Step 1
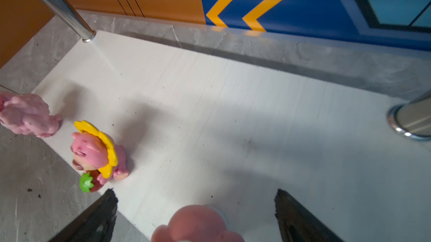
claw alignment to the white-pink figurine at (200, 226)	right 0.1 inches; down 0.5 inches
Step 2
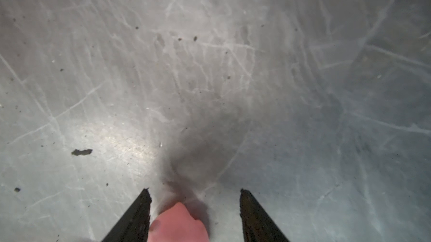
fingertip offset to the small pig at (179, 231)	left 0.4 inches; down 0.9 inches; back 0.2 inches
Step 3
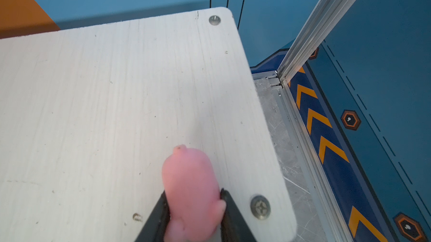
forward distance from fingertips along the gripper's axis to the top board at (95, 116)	2.1 inches
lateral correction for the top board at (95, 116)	left
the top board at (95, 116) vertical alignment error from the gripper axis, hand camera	up 0.8 inches
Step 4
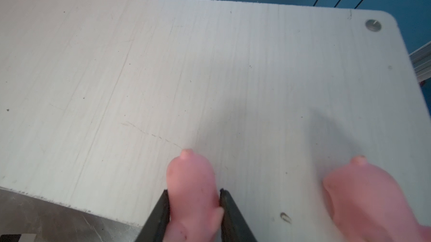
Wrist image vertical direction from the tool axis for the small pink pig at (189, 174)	up
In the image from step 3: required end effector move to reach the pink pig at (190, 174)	left 0.1 inches; up 0.7 inches; forward 0.0 inches
